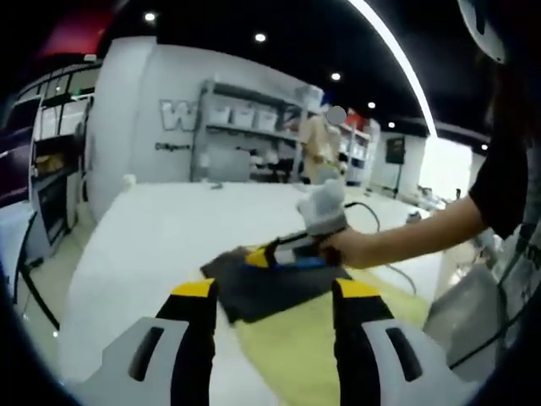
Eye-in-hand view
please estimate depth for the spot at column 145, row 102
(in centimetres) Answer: 175.8
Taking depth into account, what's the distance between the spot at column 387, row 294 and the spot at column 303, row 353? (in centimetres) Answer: 25.1
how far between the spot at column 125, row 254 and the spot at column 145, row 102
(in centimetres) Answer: 245.1
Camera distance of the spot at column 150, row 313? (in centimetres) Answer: 24.7
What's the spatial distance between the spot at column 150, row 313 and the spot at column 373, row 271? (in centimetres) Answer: 56.2
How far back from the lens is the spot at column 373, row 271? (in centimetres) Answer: 42.8
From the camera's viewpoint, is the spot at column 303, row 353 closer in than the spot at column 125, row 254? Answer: yes
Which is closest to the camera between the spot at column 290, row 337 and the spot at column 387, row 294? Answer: spot at column 290, row 337
